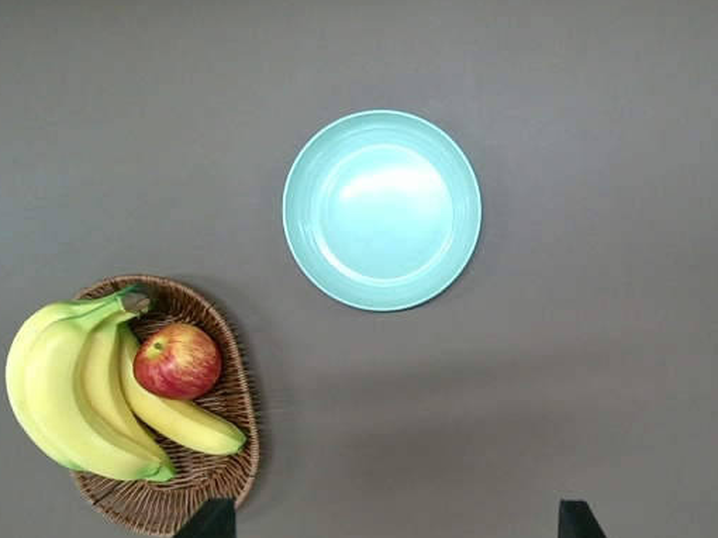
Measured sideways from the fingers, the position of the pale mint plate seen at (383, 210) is 42 mm left.
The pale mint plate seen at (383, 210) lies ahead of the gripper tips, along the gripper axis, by 410 mm.
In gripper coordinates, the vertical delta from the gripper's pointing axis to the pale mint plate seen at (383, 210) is 124 mm up.
